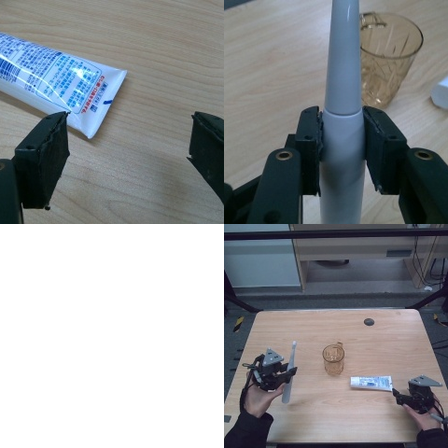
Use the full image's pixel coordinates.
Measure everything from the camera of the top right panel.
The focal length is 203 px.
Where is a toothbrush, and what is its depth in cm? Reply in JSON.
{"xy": [342, 122], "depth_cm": 8.8}
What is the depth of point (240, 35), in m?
0.375
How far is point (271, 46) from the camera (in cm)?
36.0
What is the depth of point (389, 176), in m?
0.078
